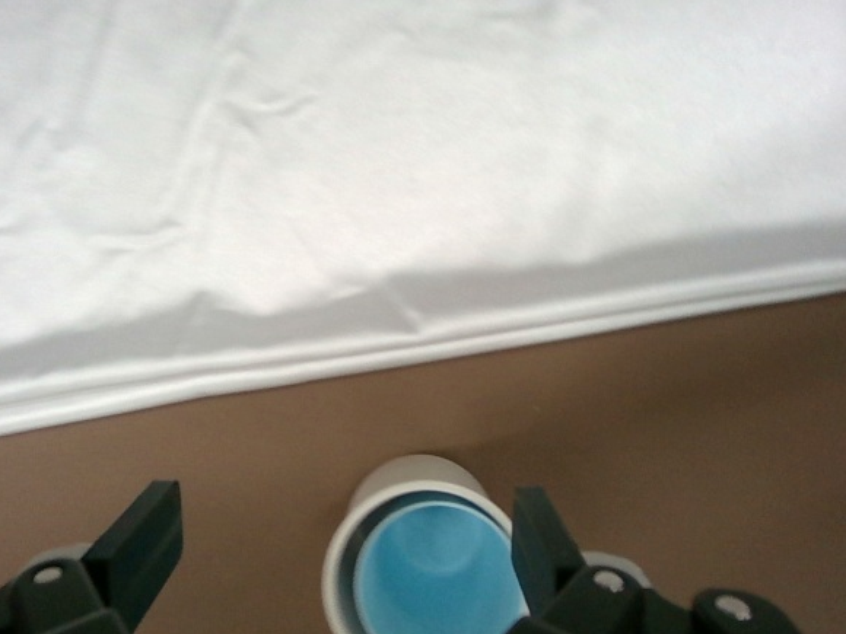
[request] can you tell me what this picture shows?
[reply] a blue cup nested inside a white one sits between two black gripper fingers on a brown surface, with a white cloth laid out beyond it.
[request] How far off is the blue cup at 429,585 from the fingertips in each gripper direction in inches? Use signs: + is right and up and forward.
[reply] (1.3, -3.6, 4.2)
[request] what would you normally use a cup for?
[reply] a cup is normally used for holding drinks.
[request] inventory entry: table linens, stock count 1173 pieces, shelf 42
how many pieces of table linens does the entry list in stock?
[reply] the entry lists 1173 pieces in stock.
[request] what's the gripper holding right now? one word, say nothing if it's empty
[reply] nothing
